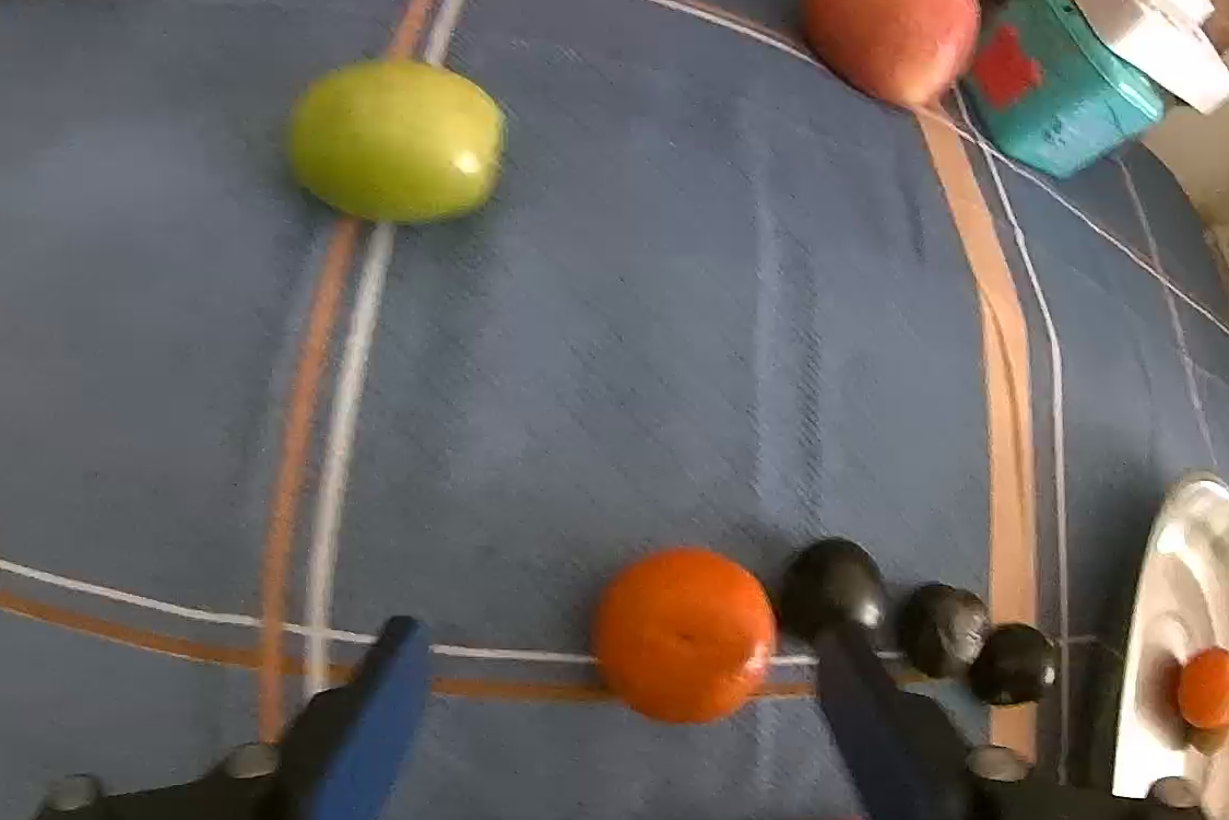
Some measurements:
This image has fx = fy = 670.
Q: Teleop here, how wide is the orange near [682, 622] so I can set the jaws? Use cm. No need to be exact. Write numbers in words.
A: four centimetres
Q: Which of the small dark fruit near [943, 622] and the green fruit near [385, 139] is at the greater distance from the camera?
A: the small dark fruit
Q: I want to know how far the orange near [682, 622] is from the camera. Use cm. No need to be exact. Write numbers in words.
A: twelve centimetres
